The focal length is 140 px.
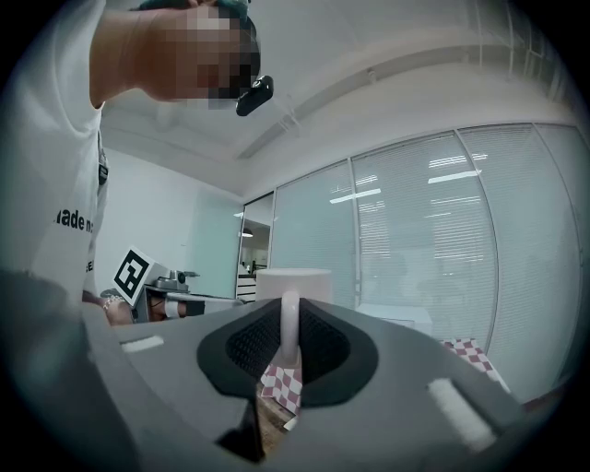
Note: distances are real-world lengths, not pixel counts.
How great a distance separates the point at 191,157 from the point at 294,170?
7.008 feet

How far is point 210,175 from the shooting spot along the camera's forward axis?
247.1cm

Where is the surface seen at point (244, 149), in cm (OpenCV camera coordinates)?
(-110.5, -184.5, 269.8)

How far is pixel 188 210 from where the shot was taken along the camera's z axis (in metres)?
2.07

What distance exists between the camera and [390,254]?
40.57 inches

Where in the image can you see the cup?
(292, 288)

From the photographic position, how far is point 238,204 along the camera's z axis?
2.79 meters

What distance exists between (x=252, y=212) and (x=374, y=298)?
250.1cm

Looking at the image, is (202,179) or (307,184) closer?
(307,184)

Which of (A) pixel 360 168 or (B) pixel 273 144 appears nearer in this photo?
(A) pixel 360 168

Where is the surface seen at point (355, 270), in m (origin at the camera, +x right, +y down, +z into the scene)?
(0.553, 0.339, 1.193)

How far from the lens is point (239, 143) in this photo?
2530 mm

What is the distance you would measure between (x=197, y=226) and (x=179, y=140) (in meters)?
1.81

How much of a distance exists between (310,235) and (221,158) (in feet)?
8.67

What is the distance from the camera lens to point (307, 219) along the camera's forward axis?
1672 mm

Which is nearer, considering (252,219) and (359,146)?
(359,146)

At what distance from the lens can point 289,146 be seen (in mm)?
2201

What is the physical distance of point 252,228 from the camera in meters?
2.82
